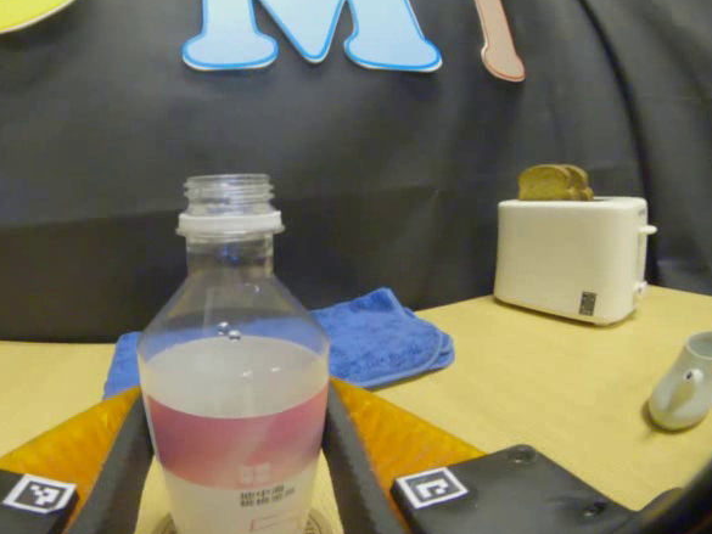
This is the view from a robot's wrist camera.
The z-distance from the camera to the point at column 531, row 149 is 25.5 in.
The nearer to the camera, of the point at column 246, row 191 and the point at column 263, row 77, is the point at column 246, row 191.
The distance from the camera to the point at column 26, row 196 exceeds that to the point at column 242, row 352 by 9.1 in.
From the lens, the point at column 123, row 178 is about 15.0 in away.
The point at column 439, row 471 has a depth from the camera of 3.4 in.
